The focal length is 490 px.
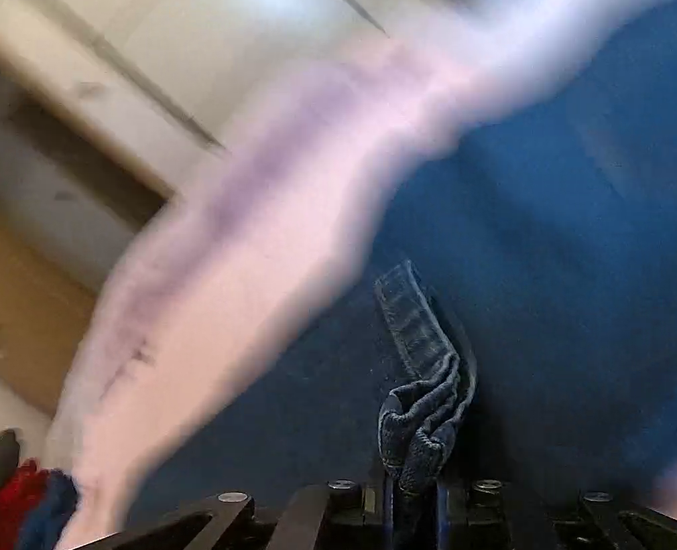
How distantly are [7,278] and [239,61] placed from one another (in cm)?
138.0

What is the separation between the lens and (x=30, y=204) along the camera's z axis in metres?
2.451

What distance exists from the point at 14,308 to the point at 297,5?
1751mm

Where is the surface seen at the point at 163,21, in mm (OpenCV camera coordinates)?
(-847, -1211, 2026)

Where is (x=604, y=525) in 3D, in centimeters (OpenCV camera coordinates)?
(4.4, 4.1, 6.6)

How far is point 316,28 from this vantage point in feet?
6.676

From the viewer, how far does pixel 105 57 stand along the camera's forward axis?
209.8cm

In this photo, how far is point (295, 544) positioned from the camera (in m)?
0.069

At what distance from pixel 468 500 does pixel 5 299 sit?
7.180 ft

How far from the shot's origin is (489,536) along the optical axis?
78 millimetres

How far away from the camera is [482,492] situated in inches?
3.46

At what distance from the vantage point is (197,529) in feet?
0.253

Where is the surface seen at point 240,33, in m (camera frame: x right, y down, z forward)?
(-0.472, -1.108, 2.057)

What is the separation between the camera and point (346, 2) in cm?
196.1

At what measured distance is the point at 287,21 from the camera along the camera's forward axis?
2025 millimetres
